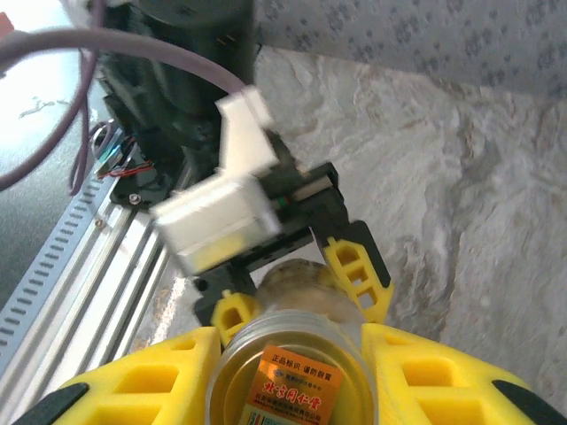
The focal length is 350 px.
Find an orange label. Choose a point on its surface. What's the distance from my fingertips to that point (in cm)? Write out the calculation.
Where the fingertips would meet: pixel (288, 343), depth ≈ 9.3 cm
Orange label: pixel (296, 387), depth ≈ 7.8 cm
Ahead = object depth − fingertip depth = 7.8 − 9.3 = -1.5 cm
Right of the fingertips ≈ 0.2 cm
Down from the fingertips ≈ 0.4 cm
Total distance = √(ahead² + right² + down²) = √((-1.5)² + 0.2² + 0.4²) = 1.6 cm
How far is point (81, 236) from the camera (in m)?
0.417
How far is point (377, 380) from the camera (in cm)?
6.6
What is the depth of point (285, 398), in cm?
7.8
